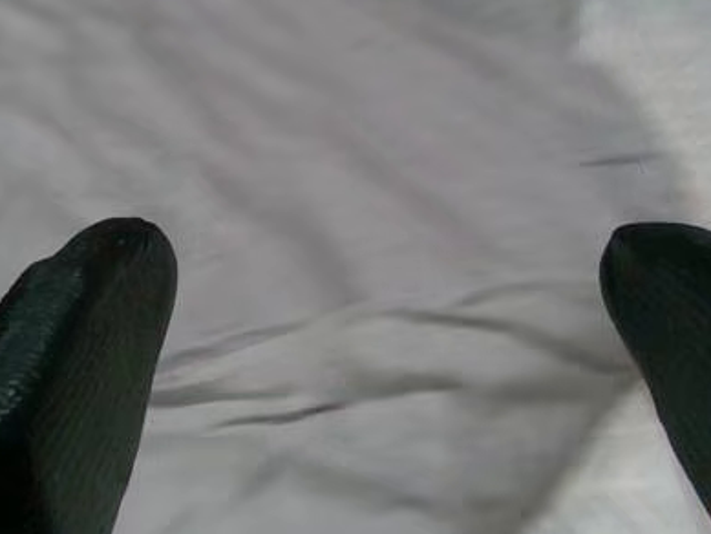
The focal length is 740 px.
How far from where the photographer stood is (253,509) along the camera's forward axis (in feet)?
1.101

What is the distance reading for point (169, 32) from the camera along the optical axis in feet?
2.660

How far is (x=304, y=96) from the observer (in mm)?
693

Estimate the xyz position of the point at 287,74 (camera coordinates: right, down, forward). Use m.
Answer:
(-0.069, -0.194, 0.730)

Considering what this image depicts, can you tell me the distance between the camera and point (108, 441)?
79 millimetres

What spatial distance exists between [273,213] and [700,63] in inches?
20.22

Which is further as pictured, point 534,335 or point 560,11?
point 560,11

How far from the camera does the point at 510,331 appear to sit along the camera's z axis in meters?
0.396

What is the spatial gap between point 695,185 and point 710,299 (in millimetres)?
589

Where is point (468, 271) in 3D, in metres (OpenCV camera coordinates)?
(0.075, 0.002, 0.502)

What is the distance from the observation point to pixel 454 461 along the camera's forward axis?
1.170ft

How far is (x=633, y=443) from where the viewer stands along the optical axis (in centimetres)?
41.8

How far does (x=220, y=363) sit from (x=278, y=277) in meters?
0.115

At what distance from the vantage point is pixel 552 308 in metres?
0.412

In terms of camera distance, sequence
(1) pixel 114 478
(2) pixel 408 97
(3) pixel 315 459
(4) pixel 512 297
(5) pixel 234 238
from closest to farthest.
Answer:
(1) pixel 114 478
(3) pixel 315 459
(4) pixel 512 297
(5) pixel 234 238
(2) pixel 408 97

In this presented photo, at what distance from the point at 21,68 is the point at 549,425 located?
2.093ft

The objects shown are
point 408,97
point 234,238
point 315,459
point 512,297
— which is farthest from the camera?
point 408,97

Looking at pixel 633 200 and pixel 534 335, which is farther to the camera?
pixel 633 200

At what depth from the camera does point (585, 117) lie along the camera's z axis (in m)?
0.627

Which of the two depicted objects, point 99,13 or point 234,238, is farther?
point 99,13

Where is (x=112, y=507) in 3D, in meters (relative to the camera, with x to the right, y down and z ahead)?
(-0.026, 0.025, 0.081)

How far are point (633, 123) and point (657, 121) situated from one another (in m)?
0.089

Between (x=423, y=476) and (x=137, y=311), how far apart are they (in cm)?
28.0
